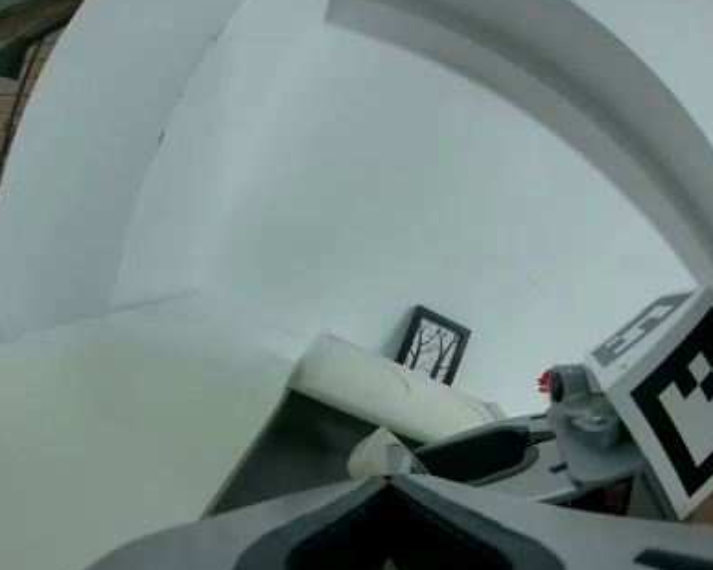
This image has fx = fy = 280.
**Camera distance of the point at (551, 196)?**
46.2 centimeters

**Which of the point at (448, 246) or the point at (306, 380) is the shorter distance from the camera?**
the point at (306, 380)

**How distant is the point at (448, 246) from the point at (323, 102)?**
33.6 centimeters

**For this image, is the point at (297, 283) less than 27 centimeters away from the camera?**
no

